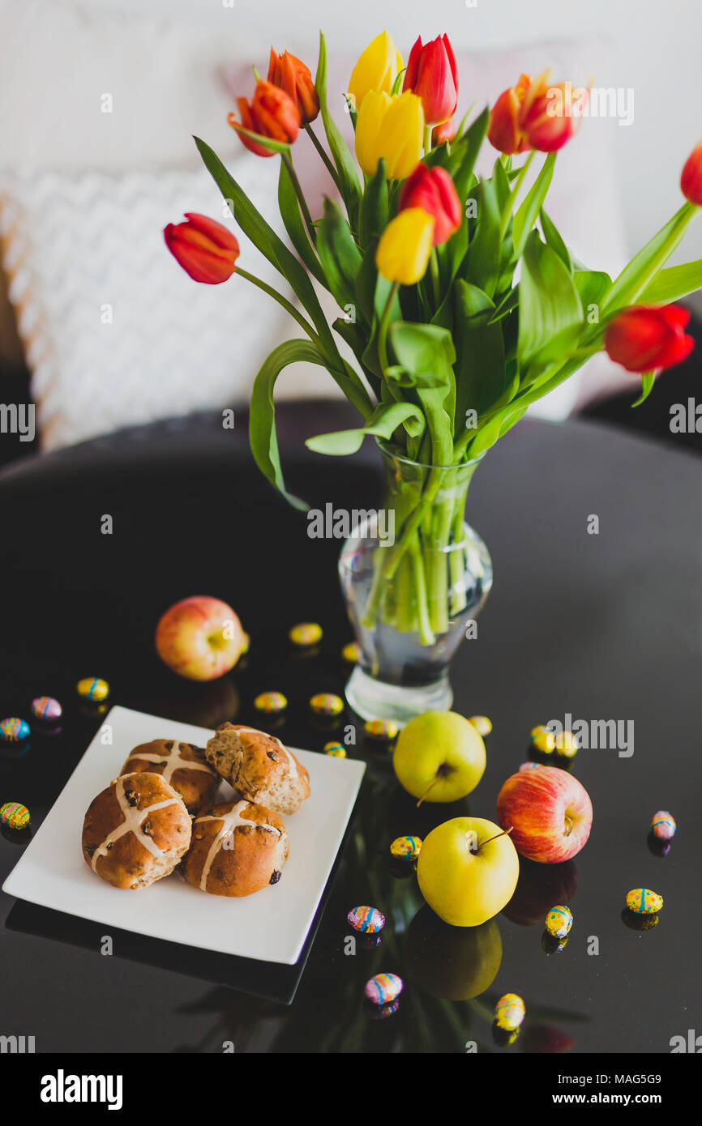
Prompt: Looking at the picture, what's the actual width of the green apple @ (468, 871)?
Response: About 6.6 cm.

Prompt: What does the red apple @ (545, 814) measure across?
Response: About 7.0 cm.

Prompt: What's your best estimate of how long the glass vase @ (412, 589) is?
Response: About 18.7 cm.

